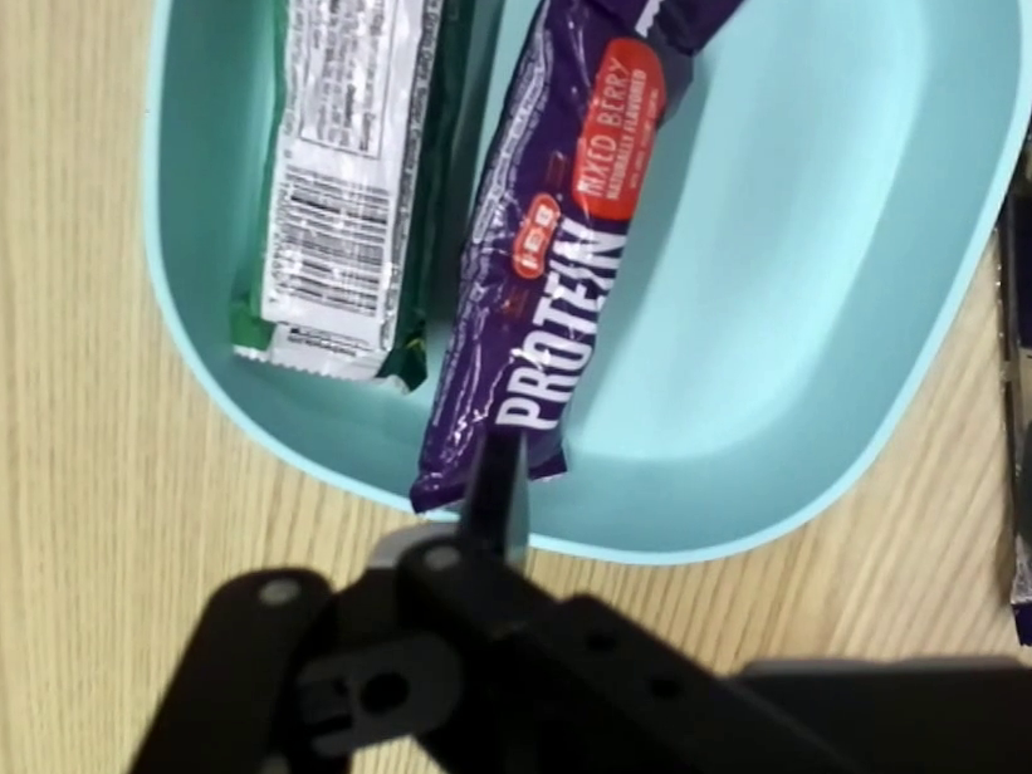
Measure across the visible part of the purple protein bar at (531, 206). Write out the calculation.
Physical size: about 3.4 cm
Edge pixels: (479, 186), (625, 244)
Size in pixels = sqrt((625 - 479)^2 + (244 - 186)^2) = 157 px
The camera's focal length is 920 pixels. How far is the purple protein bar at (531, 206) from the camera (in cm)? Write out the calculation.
Depth = focal length * physical size / size in pixels = 920 * 3.4 / 157 = 19.9 cm
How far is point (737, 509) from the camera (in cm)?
23.9
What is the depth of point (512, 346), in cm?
20.9
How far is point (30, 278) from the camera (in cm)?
25.4
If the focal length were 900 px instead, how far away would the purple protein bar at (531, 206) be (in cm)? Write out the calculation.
Depth = focal length * physical size / size in pixels = 900 * 3.4 / 157 = 19.5 cm
